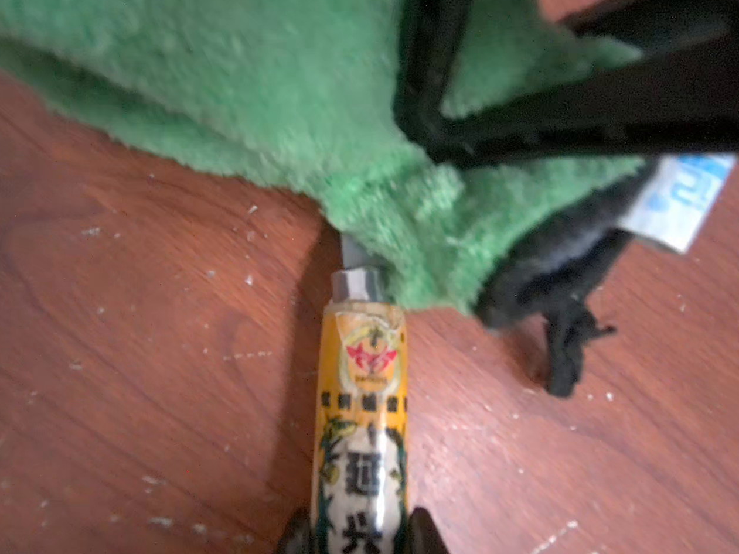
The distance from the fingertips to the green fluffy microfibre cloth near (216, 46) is 0.098 m.
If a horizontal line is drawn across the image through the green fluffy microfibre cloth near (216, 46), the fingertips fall below it.
